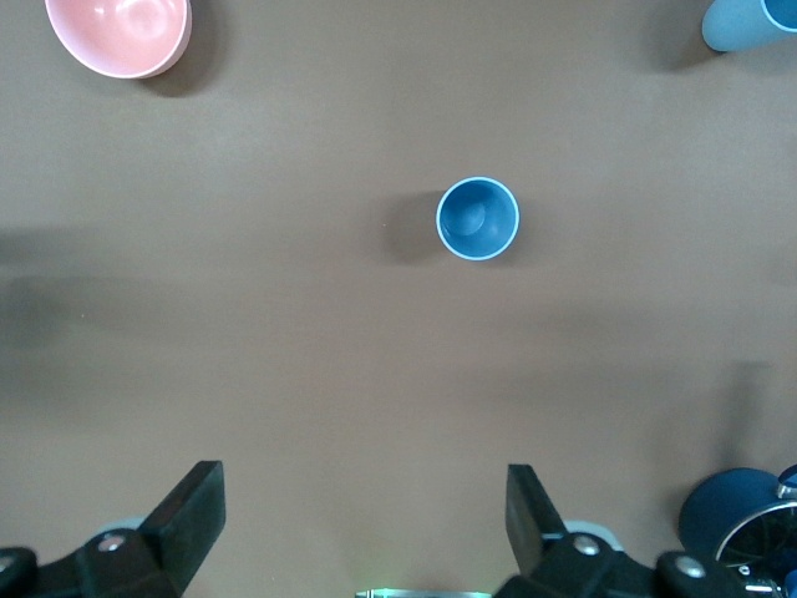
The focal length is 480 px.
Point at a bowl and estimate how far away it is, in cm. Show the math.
Location: (122, 37)
Edges: (60, 39), (188, 39)
Size in pixels = 188 − 60 = 128 px
True size ≈ 12.3 cm
Depth = focal length × true size ÷ size in pixels = 480 × 12.3 ÷ 128 = 46.1 cm
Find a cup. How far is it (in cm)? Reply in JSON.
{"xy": [477, 211], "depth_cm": 54.9}
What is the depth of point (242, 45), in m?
0.518
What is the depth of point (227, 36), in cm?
51.6
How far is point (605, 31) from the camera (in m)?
0.514
